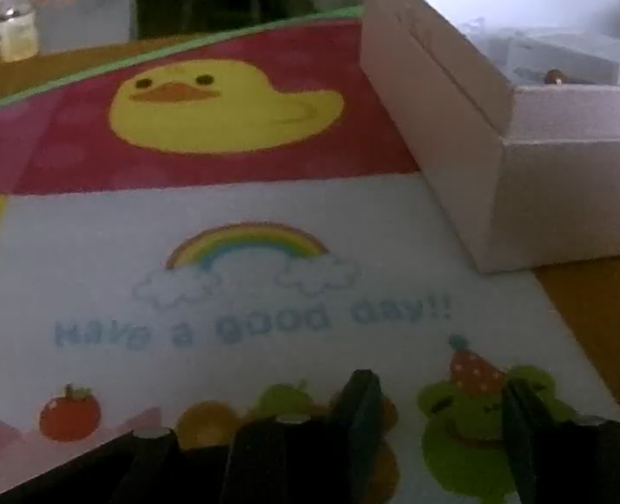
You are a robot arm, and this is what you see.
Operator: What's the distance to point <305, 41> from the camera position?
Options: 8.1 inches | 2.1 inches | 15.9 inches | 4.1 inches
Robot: 15.9 inches
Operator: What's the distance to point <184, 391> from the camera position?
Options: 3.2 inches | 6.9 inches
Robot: 6.9 inches
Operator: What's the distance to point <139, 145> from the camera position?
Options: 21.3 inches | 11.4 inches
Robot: 11.4 inches
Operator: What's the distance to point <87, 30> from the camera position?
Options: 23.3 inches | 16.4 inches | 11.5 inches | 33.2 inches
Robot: 33.2 inches
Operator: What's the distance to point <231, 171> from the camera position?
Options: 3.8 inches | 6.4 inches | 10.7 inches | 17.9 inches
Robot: 10.7 inches
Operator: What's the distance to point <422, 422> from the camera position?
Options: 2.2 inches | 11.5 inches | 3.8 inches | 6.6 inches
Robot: 6.6 inches
